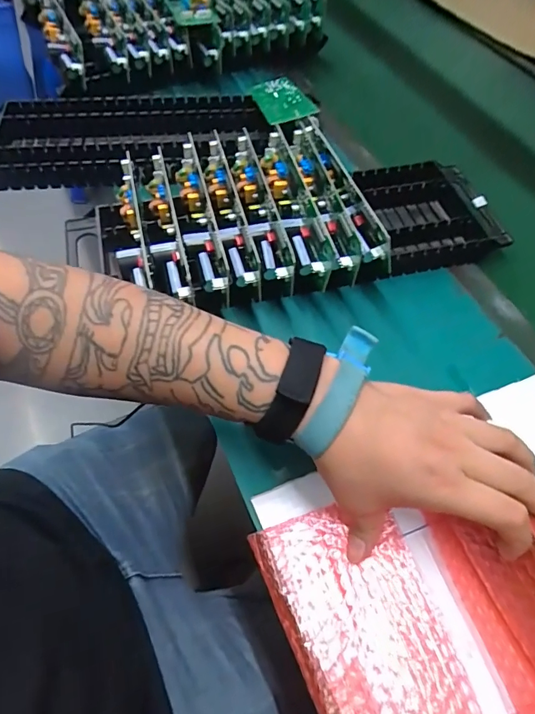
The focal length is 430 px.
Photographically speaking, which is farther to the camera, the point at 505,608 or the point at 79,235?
the point at 79,235

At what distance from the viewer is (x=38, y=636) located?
0.274m

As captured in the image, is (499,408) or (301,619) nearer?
(301,619)

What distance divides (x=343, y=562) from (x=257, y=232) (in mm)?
304

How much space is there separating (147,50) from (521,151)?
1.083 m

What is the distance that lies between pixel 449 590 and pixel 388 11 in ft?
3.753

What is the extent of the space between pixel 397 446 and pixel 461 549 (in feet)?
0.401

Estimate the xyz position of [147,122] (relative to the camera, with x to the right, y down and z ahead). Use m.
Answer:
(-0.160, -0.313, 0.575)

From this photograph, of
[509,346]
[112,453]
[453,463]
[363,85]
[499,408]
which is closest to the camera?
[453,463]

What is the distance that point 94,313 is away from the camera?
0.259 metres

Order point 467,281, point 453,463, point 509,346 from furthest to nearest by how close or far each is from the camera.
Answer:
1. point 467,281
2. point 509,346
3. point 453,463

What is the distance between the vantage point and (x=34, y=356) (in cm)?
25.8

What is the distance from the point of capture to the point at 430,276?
0.473 metres

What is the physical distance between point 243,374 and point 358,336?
9.1cm

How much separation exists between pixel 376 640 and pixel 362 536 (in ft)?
0.209

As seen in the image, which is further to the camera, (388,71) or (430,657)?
(388,71)

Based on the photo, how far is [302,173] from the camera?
1.577 feet

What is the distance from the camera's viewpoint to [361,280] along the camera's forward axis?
0.451 meters

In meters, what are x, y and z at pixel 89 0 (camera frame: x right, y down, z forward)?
(-0.280, -0.562, 0.678)

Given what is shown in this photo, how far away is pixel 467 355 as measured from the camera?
41.9 centimetres

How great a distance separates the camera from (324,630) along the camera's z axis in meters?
0.288

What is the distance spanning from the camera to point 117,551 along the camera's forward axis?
0.438 metres

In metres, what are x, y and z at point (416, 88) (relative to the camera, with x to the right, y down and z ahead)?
(0.334, -0.603, 0.965)
